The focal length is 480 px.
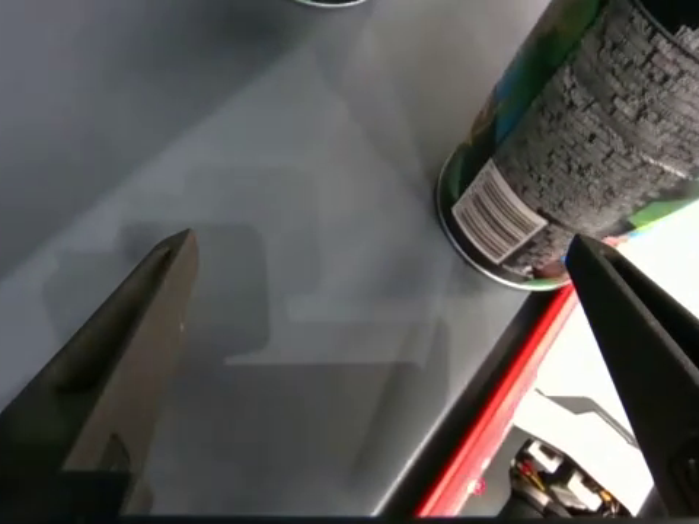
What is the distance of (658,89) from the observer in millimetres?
88

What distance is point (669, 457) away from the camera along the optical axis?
0.281 feet

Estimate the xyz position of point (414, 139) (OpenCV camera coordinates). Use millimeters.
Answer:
(25, -48, 188)

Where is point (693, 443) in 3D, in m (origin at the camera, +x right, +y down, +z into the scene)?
(0.058, 0.031, 0.079)

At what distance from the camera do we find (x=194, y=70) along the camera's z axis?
0.612 feet

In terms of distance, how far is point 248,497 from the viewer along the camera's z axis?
0.135 meters

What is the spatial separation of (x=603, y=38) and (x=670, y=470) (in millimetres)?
82

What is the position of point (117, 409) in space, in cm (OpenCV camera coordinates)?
(-3.9, 2.5, 8.0)

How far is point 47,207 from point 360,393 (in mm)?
121

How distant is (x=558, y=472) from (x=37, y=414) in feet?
3.372

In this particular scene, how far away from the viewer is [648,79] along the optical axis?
0.288ft

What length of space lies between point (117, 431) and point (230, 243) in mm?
90

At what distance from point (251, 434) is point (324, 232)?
71 mm

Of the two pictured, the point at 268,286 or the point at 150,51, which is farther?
the point at 150,51

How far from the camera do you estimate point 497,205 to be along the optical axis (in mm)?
142

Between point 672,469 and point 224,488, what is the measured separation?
0.361 feet

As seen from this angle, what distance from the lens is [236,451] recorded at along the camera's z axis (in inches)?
5.47

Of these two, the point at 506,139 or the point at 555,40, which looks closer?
the point at 555,40

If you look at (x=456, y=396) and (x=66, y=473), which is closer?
(x=66, y=473)

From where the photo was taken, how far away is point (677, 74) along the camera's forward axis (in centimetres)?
8.4

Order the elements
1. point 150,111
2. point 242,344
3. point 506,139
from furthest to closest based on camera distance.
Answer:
1. point 150,111
2. point 242,344
3. point 506,139

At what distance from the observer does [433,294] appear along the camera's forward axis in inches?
6.47

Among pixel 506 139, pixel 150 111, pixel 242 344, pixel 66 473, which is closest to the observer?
pixel 66 473
